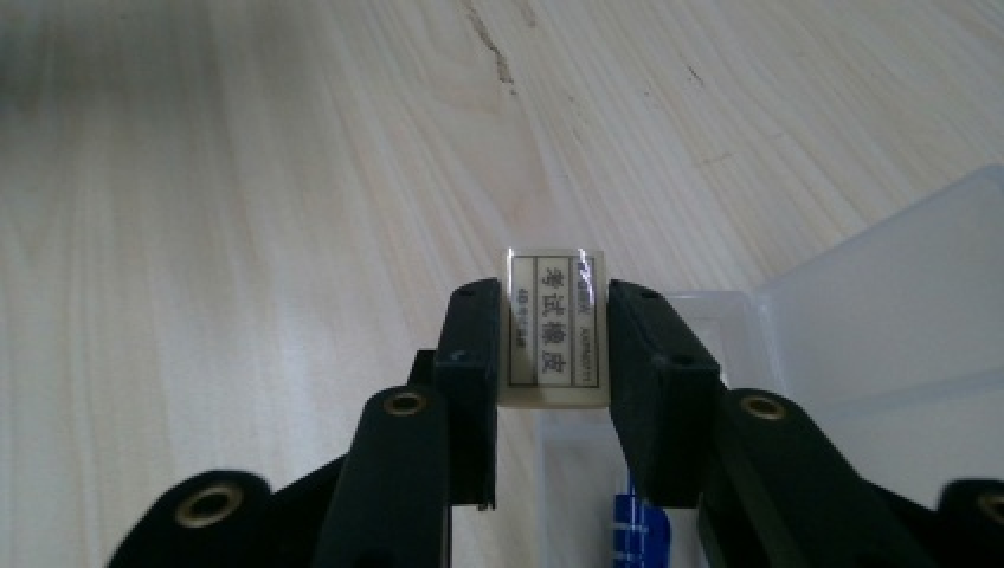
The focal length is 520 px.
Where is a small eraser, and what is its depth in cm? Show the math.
Pixel: (552, 358)
Edge pixels: (554, 249), (554, 405)
Size in the image = 405 - 249 = 156 px
Physical size ≈ 2.6 cm
Depth = focal length * physical size / size in the image = 520 * 2.6 / 156 = 8.7 cm
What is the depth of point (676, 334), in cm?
7.5
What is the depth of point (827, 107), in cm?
22.7
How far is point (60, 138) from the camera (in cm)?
21.1
